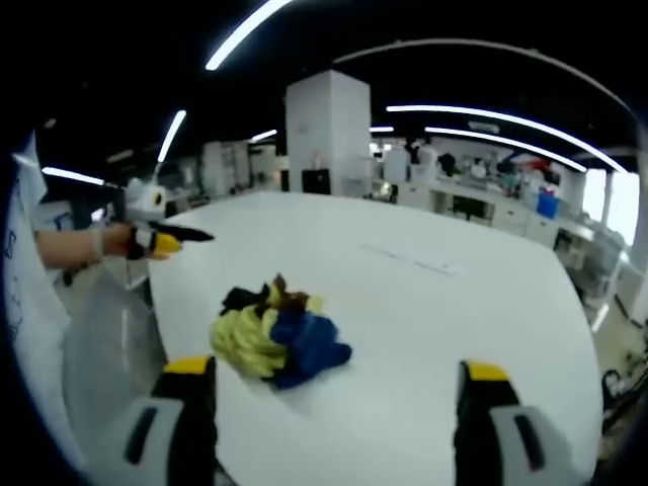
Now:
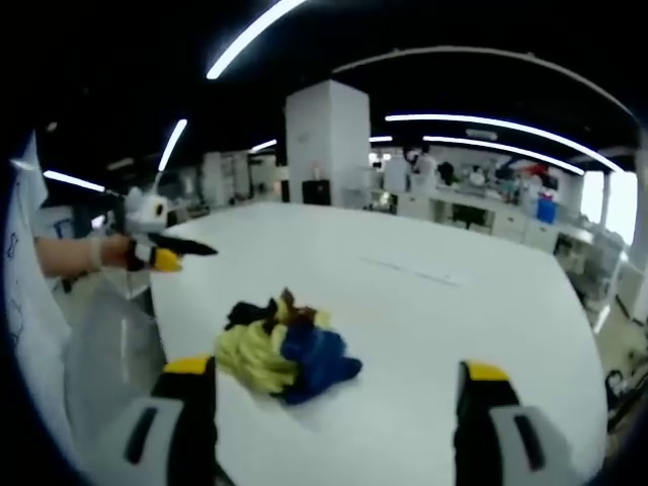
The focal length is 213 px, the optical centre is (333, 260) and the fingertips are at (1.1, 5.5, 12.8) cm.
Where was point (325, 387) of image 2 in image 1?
[316, 372]
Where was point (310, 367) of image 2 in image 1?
[301, 351]
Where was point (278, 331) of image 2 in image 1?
[269, 315]
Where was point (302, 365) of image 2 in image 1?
[292, 348]
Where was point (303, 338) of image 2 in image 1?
[294, 322]
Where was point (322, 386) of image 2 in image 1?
[314, 370]
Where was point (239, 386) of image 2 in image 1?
[231, 369]
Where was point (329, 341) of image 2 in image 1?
[320, 326]
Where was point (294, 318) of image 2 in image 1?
[286, 302]
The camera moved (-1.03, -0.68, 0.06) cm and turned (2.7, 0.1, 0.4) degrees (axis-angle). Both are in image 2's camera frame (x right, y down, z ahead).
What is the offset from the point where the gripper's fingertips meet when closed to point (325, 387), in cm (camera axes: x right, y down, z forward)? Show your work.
Same point in image 1: (316, 372)
Lens distortion: too large to triangulate
Depth by eye ≈ 23.9 cm
Right of the camera ≈ -1.0 cm
Down from the camera ≈ 16.3 cm
Offset = (right, down, depth) - fingertips = (-1.0, 16.3, 23.9) - (1.1, 5.5, 12.8) = (-2.1, 10.8, 11.1) cm
Is that point where the fingertips would close? no
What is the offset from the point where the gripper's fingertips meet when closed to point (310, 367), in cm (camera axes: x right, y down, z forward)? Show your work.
Same point in image 1: (301, 351)
Lens distortion: small
Without the rotation = (301, 351) rotated by (-2.7, -0.1, -0.4) degrees = (301, 363)
Shift in x = 301 - 310 = -9 px, too small to triangulate
Depth by eye ≈ 21.5 cm
Right of the camera ≈ -2.5 cm
Down from the camera ≈ 11.8 cm
Offset = (right, down, depth) - fingertips = (-2.5, 11.8, 21.5) - (1.1, 5.5, 12.8) = (-3.6, 6.3, 8.7) cm
Is that point where the fingertips would close? no
